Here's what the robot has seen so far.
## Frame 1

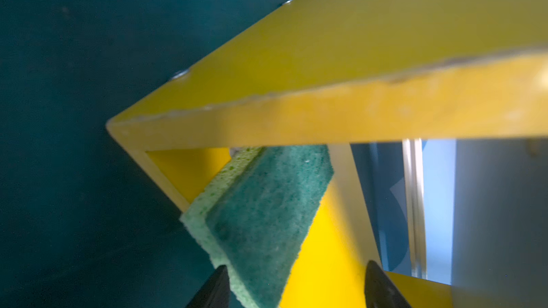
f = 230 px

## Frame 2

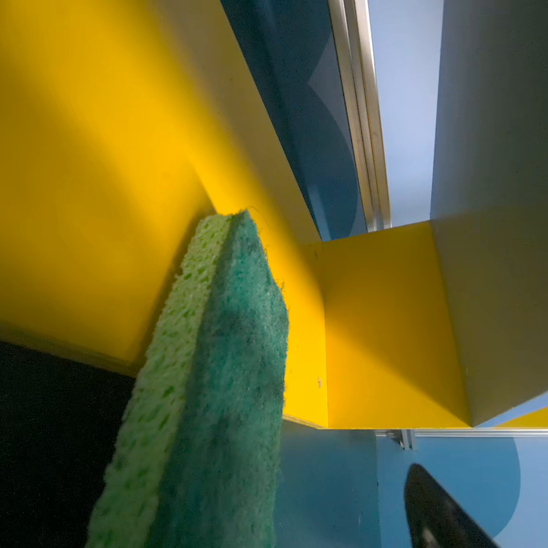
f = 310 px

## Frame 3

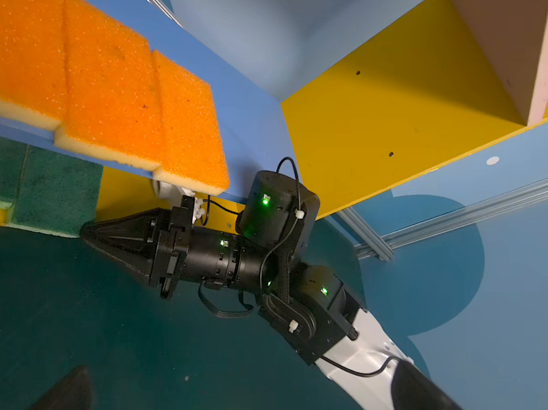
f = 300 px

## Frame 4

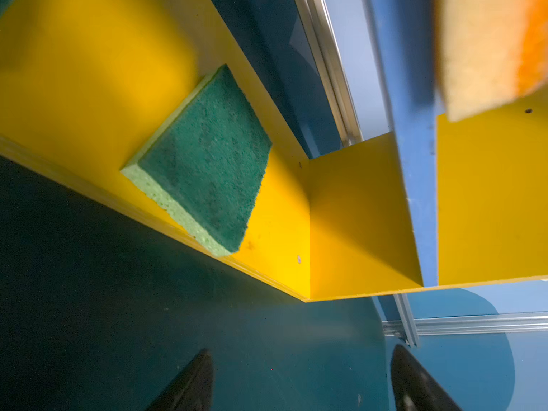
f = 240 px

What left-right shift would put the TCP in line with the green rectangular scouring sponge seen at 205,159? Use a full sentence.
The off-center distance of the green rectangular scouring sponge seen at 205,159 from the gripper centerline is 2.1 inches to the left.
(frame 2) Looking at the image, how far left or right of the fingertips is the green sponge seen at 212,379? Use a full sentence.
Taken left-right from the claw, the green sponge seen at 212,379 is located 0.8 inches to the left.
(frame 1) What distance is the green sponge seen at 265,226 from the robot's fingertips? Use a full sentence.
The separation between the fingertips and the green sponge seen at 265,226 measures 1.2 inches.
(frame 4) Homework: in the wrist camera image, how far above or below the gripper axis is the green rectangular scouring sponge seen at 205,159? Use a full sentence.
In the tool frame, the green rectangular scouring sponge seen at 205,159's up/down displacement from the approach line is 2.2 inches up.
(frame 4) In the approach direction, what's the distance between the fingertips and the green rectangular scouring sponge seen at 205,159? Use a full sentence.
The approach depth from the fingertips to the green rectangular scouring sponge seen at 205,159 is about 3.0 inches.
